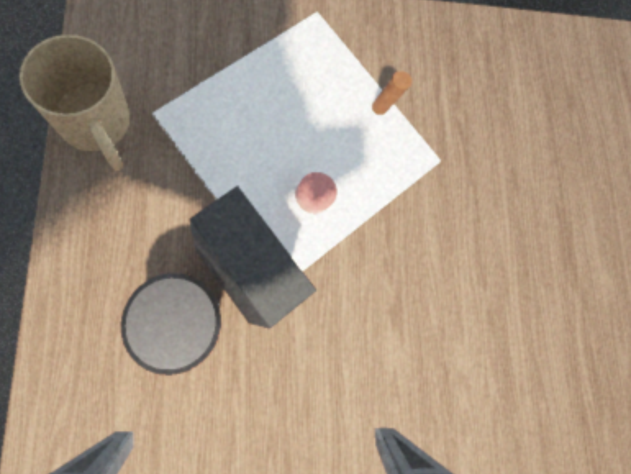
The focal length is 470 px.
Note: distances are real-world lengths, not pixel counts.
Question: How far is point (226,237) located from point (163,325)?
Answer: roughly 76 mm

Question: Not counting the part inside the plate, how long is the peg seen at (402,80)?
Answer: roughly 62 mm

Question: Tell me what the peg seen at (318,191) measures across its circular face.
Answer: roughly 38 mm

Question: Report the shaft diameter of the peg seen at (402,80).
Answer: roughly 19 mm

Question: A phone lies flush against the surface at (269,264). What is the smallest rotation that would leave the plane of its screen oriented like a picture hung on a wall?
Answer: roughly 90°

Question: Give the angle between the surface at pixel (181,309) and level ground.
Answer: roughly 0°

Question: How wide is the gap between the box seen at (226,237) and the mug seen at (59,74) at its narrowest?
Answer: roughly 93 mm

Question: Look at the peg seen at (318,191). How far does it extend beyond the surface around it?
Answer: roughly 18 mm

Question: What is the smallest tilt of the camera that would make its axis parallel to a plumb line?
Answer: roughly 16°

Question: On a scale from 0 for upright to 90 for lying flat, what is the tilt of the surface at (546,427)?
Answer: roughly 90°

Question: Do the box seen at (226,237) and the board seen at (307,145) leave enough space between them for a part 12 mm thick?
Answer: no

